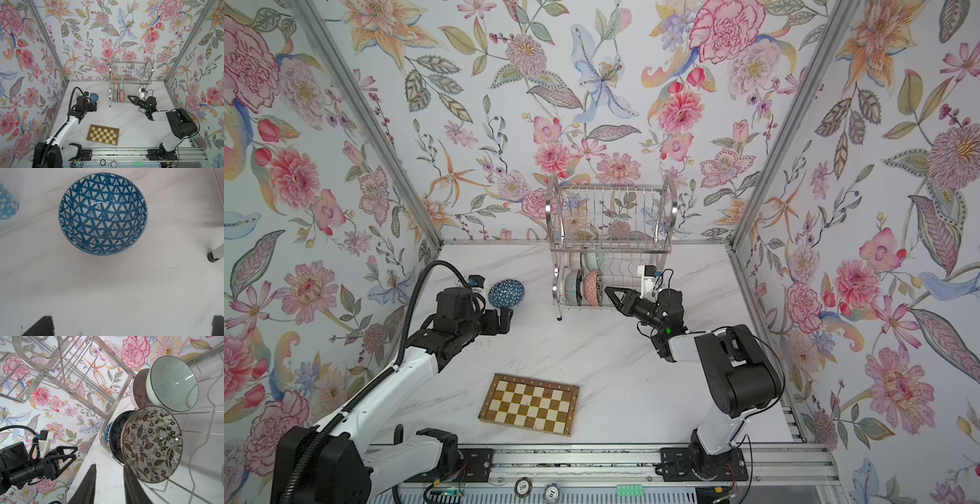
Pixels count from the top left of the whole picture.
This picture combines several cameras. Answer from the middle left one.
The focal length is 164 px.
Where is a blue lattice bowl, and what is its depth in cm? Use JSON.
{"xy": [103, 214], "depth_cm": 27.0}
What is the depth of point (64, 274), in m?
0.239
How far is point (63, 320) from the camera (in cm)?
21.7
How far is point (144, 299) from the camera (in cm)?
23.7
